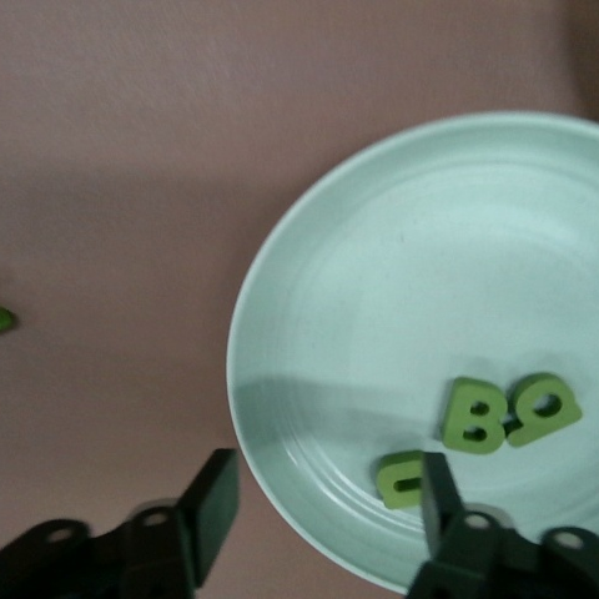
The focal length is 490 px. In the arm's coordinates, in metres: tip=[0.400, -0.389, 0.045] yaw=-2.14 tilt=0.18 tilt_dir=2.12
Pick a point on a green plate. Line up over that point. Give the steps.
Green plate: pixel (481, 225)
Where the gripper would land: (344, 422)
Error right in the image ≈ 0.055 m
Error up in the image ≈ 0.084 m
Image right, in the arm's axes = (cos(yaw), sin(yaw)) = (cos(-2.14), sin(-2.14)) = (-0.539, -0.842)
Image up, in the arm's axes = (-sin(yaw), cos(yaw)) = (0.842, -0.539)
Move = error right * image right + error up * image up = 0.055 * (-0.539, -0.842) + 0.084 * (0.842, -0.539) = (0.041, -0.092) m
New position = tip + move = (0.400, -0.389) + (0.041, -0.092) = (0.441, -0.481) m
Distance to move = sqrt(0.041^2 + (-0.092)^2) = 0.101 m
Lined up before moving (within 0.02 m)? 0.101 >= 0.02, so no
